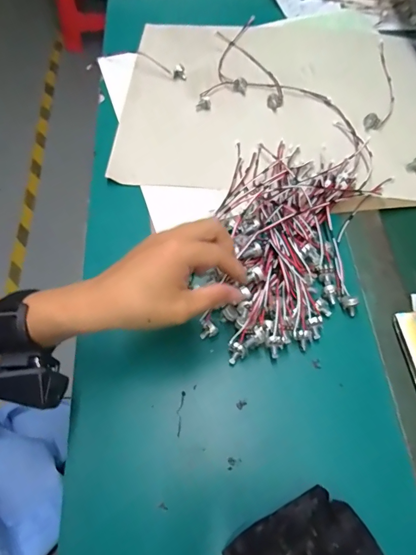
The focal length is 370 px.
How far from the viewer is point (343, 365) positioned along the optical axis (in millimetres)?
370

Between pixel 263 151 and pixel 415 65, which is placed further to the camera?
pixel 415 65

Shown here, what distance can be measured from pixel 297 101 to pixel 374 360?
380 mm

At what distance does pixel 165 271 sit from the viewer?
280 millimetres

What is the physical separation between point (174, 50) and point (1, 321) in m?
0.521

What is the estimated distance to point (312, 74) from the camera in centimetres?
57.2

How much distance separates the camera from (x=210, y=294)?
30.0cm

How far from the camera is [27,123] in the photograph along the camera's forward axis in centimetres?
161.8

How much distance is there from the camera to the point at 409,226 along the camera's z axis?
45.1 centimetres

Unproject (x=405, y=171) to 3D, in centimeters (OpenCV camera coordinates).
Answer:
(25.5, -13.7, 48.9)

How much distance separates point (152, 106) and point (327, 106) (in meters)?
0.249

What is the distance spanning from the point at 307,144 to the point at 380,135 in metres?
0.108

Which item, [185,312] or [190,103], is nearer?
[185,312]

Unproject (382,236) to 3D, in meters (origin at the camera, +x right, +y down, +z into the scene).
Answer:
(0.206, -0.047, 0.443)

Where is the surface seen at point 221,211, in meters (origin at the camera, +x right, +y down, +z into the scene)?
(0.016, -0.078, 0.443)

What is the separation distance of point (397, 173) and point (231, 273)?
308 mm

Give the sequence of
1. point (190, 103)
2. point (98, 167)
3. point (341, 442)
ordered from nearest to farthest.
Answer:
point (341, 442), point (98, 167), point (190, 103)

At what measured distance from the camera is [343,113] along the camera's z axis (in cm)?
53.4

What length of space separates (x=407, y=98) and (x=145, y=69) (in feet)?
1.292

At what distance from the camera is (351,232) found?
443 mm

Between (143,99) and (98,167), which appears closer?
(98,167)

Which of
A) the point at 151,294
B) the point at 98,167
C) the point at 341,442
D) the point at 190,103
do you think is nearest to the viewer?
the point at 151,294

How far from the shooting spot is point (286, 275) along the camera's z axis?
384mm
